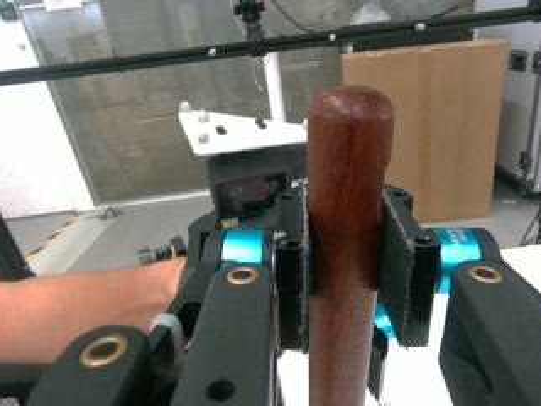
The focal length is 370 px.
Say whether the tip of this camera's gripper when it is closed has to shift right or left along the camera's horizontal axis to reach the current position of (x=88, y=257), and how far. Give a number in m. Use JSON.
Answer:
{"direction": "left", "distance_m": 1.094}

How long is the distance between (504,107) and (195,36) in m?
1.99

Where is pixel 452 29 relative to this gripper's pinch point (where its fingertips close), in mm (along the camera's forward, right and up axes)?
(864, 487, 489)

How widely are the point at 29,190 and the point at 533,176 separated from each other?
11.316 ft

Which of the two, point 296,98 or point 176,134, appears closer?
point 296,98

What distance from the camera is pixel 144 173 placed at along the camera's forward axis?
9.265 ft

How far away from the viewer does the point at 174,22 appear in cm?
240.1

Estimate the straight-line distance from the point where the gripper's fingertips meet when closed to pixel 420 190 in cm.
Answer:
190.5

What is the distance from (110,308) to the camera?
0.34 metres

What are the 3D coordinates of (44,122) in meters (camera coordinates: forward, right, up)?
(2.725, -1.584, 0.567)

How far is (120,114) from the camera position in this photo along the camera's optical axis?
265.4 centimetres

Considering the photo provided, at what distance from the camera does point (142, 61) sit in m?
0.98

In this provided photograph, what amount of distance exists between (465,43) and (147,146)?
2128 mm

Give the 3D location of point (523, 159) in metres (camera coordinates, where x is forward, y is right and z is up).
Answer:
(1.972, 1.445, 0.247)

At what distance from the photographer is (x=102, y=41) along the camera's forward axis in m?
2.48

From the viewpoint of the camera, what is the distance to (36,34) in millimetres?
2494

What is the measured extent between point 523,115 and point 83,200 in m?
3.06

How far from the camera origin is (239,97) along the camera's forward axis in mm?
2550

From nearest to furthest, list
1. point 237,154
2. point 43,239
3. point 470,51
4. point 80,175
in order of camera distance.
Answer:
1. point 237,154
2. point 470,51
3. point 43,239
4. point 80,175

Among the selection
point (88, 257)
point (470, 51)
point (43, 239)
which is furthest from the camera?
point (43, 239)

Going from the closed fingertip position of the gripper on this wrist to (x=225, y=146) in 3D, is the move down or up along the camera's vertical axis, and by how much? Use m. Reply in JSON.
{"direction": "up", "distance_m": 0.036}

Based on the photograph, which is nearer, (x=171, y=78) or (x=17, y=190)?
(x=171, y=78)

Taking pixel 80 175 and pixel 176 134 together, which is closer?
pixel 176 134

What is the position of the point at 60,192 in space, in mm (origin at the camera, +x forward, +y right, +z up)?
(2943, -1597, 84)

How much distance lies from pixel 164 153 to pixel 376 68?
1.69 meters

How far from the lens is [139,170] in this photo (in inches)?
110.79

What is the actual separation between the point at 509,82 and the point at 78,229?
2964mm
